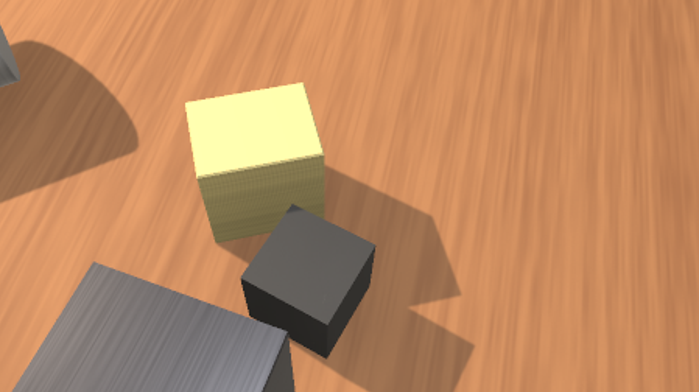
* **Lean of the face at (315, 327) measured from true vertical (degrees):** 1°
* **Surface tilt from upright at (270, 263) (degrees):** 90°
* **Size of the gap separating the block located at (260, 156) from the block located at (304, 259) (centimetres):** 0.9 centimetres
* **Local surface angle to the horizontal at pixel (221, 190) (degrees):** 90°
